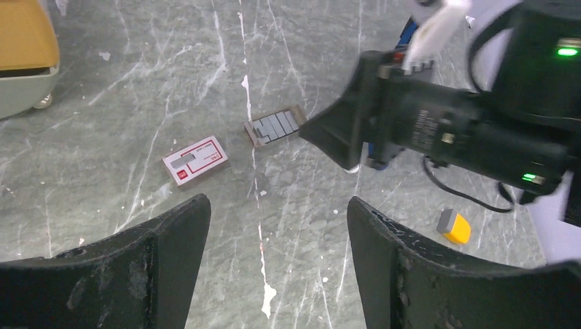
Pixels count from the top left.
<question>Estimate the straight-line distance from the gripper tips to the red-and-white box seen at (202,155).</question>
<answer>The gap between the jaw tips and the red-and-white box seen at (202,155) is about 9.2 inches.</answer>
